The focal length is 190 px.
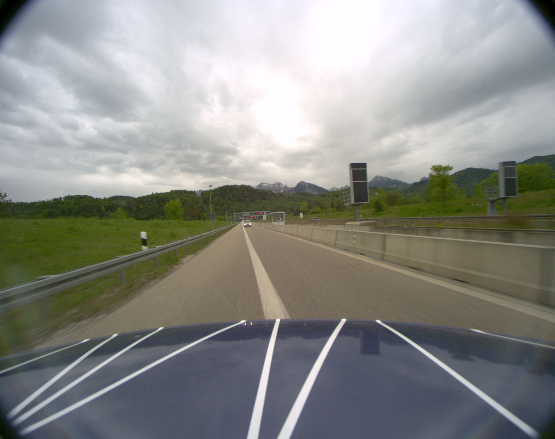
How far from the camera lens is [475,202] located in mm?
27732

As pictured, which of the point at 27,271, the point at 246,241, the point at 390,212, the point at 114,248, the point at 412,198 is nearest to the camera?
the point at 27,271

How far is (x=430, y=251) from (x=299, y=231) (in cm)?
1147

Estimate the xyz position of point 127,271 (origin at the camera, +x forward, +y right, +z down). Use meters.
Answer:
(5.17, -4.00, 1.32)

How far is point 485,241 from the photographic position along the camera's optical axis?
6.91m

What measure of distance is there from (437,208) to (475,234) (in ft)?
97.2

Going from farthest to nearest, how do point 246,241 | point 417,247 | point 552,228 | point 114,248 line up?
point 246,241 > point 114,248 > point 552,228 > point 417,247

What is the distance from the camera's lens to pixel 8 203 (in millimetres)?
18168

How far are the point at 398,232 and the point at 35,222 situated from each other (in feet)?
77.6

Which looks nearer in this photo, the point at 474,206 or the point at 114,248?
the point at 114,248

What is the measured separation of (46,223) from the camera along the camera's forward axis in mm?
13811

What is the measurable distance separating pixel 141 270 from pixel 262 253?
5.09m

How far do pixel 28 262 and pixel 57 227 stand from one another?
309 inches

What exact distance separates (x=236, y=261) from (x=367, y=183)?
39.8 feet

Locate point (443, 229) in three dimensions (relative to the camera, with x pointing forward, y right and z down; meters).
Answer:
(8.70, 7.35, 0.33)

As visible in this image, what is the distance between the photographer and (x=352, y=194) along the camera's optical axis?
50.7 feet

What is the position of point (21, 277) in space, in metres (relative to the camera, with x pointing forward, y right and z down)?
(6.29, -8.29, 1.78)

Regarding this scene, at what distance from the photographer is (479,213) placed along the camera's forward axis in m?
23.6

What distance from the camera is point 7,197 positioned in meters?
17.1

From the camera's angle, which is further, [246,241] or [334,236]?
[246,241]

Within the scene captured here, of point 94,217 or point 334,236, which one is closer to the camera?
point 334,236

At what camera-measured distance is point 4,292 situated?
5214 mm

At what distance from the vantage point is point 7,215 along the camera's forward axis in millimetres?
16740
